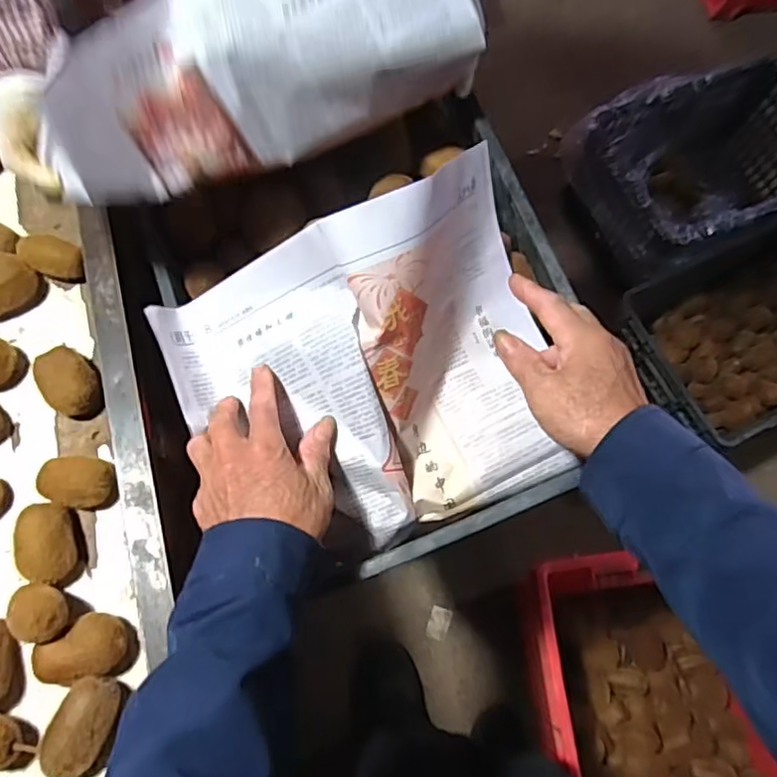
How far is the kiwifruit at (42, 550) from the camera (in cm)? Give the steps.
Opposite edges: (47, 503), (48, 584)
True size: about 7.1 cm
Size in pixels = sqrt((48 - 47)^2 + (584 - 503)^2) = 81 px
Focal length: about 630 px
Depth = focal length * true size / size in pixels = 630 * 7.1 / 81 = 55.2 cm
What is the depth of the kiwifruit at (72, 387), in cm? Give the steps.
Opposite edges: (69, 347), (69, 418)
True size: about 6.8 cm
Size in pixels = 418 - 347 = 71 px
Depth = focal length * true size / size in pixels = 630 * 6.8 / 71 = 60.3 cm
